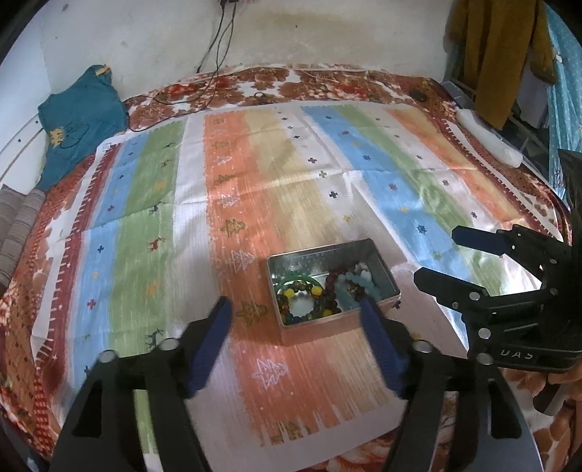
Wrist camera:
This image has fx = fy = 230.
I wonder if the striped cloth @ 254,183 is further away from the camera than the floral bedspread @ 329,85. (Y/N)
N
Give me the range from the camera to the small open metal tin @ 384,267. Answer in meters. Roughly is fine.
0.26 meters
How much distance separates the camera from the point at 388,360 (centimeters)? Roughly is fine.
7 centimeters
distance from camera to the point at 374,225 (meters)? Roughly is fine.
0.38 meters
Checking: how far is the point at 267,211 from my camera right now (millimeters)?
399 millimeters
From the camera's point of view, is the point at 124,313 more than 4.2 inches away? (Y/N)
Y
